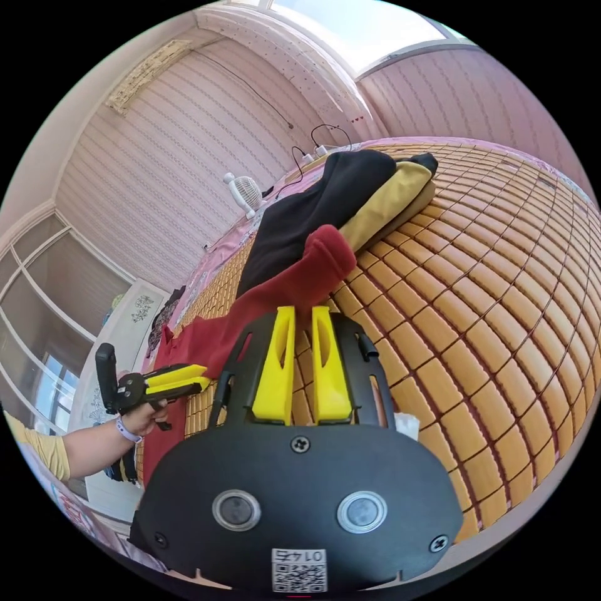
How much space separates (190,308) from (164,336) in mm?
223

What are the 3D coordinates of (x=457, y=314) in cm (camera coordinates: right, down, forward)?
(12.2, 0.6, 10.5)

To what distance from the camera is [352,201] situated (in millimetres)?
190

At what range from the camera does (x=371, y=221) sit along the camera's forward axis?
6.97 inches

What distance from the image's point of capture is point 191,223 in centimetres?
144.0

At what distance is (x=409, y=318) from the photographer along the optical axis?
13.2cm

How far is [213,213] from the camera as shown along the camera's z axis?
1.447 m

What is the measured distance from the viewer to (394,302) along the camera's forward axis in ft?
0.486

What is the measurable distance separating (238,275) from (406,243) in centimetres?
44.3

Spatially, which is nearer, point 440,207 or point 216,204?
point 440,207

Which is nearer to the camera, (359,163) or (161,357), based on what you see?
(359,163)

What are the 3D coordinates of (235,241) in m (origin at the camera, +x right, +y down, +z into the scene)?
(-0.351, -0.345, 0.848)

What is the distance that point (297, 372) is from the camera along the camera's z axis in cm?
17.6

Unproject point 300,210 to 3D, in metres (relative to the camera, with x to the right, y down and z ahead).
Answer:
(-0.002, -0.165, 0.275)

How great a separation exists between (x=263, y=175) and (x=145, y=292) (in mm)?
1782

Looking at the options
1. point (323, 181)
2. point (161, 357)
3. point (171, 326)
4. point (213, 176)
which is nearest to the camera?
point (323, 181)

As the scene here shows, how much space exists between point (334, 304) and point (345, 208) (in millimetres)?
122

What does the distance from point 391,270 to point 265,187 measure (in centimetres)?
170.5

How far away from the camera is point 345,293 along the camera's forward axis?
0.190 meters

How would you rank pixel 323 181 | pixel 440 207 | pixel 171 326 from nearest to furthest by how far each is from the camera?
pixel 440 207 < pixel 323 181 < pixel 171 326

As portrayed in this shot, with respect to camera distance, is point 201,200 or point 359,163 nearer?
point 359,163

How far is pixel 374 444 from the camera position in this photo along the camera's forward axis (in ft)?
0.139

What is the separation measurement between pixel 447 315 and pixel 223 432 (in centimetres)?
15.9
